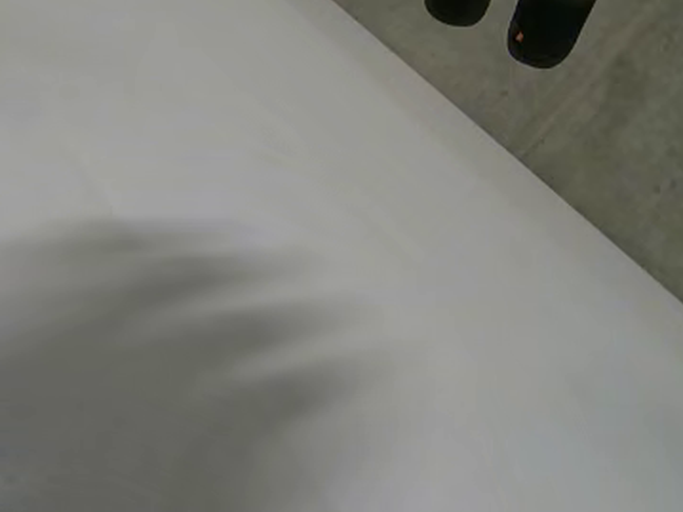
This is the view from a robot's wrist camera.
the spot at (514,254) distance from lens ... 458 millimetres
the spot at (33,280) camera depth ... 185 millimetres
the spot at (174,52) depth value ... 369 millimetres
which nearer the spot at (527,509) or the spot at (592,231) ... The spot at (527,509)
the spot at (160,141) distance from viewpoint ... 286 millimetres
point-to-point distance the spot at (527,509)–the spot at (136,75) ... 229 millimetres
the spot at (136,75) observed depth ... 321 millimetres
